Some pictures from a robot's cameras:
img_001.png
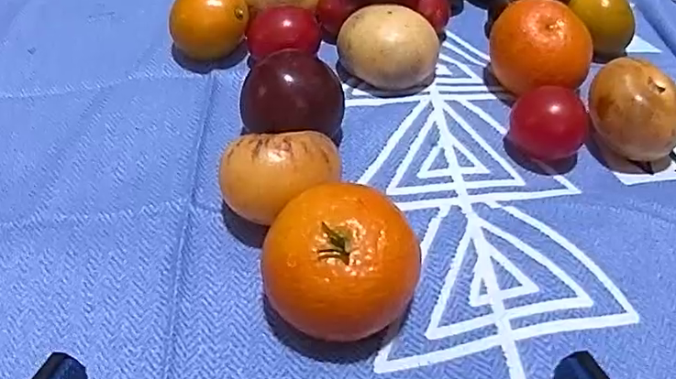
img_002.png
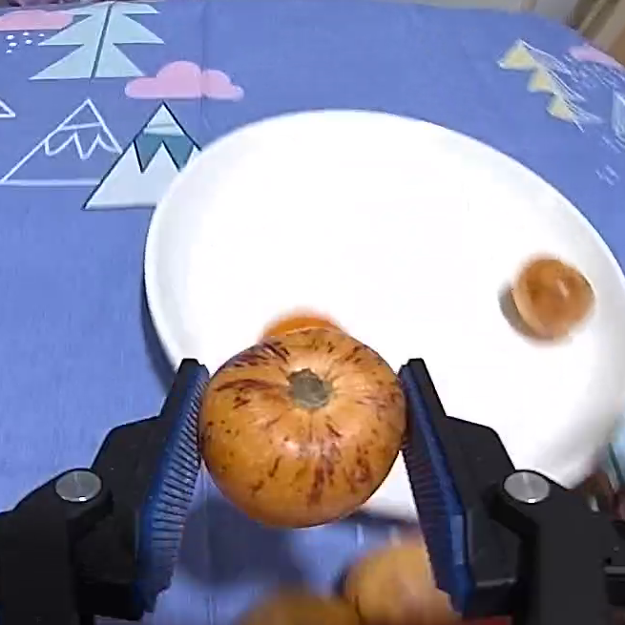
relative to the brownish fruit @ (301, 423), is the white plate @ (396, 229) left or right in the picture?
right
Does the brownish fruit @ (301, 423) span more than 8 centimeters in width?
Nope.
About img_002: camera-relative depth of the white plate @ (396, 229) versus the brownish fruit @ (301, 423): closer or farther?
farther
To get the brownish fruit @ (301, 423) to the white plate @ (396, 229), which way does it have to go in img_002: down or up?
up
